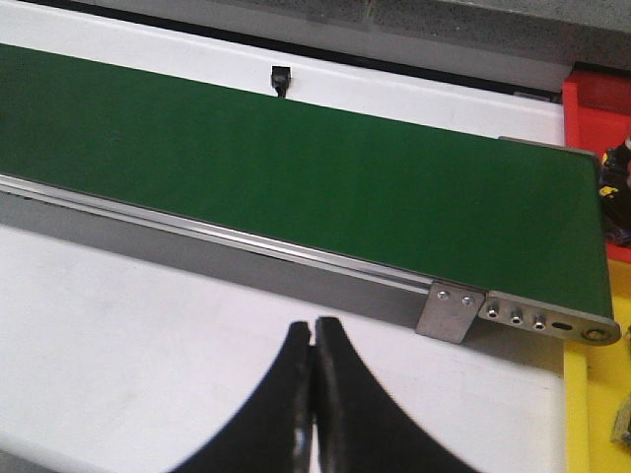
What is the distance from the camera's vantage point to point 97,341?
35.7 cm

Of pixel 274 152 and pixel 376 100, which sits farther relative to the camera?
pixel 376 100

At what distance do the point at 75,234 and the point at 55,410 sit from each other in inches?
5.89

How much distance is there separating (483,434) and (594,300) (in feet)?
0.364

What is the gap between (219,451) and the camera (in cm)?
6.5

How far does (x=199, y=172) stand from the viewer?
367 mm

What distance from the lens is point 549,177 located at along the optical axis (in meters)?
0.371

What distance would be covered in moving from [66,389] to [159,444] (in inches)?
3.08

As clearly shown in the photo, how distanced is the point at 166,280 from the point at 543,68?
0.439 m

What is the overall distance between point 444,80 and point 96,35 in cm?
43.0

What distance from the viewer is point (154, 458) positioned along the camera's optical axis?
308mm

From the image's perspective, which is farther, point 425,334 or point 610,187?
point 610,187

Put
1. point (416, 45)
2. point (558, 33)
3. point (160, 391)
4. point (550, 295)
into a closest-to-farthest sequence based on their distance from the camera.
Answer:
point (550, 295) < point (160, 391) < point (558, 33) < point (416, 45)

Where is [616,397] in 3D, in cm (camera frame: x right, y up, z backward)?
(20.7, -11.8, -33.3)

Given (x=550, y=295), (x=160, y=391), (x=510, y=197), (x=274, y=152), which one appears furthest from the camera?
(x=274, y=152)

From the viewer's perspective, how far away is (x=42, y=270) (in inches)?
15.52

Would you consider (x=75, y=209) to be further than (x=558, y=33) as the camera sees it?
No

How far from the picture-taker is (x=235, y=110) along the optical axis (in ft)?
1.359

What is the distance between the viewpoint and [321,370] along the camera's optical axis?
0.088m

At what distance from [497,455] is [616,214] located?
0.218 meters

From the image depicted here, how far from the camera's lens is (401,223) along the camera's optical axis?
1.116 feet

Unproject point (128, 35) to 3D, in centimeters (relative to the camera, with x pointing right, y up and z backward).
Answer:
(-22.9, 23.6, -61.1)

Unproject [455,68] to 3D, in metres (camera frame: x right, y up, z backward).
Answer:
(0.162, 0.177, -0.553)
